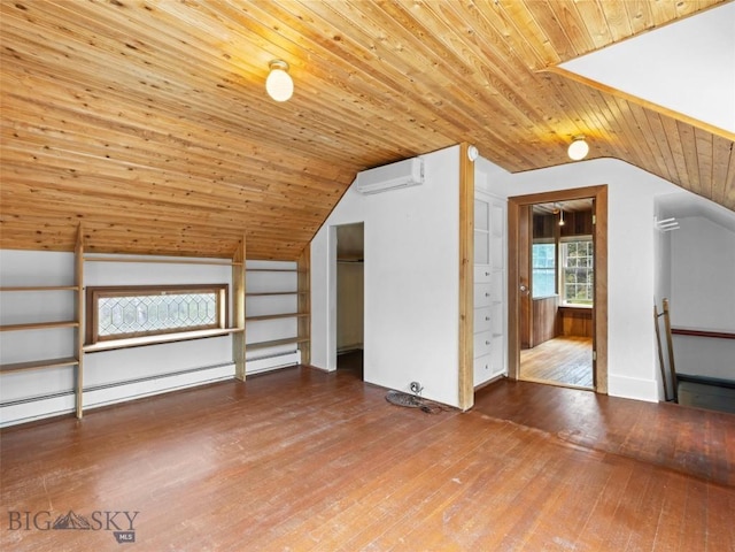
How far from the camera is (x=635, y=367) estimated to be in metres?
3.79

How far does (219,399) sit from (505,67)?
383cm

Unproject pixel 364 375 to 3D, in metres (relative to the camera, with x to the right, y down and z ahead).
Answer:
(-0.03, 1.19, 4.38)

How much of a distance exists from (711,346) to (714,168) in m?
3.45

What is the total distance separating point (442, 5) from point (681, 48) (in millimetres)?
1074

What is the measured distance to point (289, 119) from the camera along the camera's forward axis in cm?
285

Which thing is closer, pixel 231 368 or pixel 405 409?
pixel 405 409

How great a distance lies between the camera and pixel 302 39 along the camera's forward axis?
1.90 meters

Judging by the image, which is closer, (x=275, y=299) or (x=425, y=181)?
(x=425, y=181)

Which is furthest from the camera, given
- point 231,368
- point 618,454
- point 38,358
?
point 231,368

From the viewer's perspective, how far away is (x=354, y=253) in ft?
19.8

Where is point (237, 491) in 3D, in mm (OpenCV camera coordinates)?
(-778, 1286, 2191)

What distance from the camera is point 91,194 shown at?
10.0 feet

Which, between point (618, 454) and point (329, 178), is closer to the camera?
point (618, 454)

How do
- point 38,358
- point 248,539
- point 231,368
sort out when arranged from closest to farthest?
point 248,539
point 38,358
point 231,368

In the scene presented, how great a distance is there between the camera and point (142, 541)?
1771mm

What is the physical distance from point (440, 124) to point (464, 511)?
2740 mm

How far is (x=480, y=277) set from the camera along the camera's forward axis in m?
4.11

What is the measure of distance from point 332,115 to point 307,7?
114 centimetres

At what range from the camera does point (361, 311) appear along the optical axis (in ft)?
20.8

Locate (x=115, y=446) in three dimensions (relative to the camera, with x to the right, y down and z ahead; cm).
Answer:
(-189, 128, 275)

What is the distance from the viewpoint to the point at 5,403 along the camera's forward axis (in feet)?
10.3

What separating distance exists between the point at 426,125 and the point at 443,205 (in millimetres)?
823
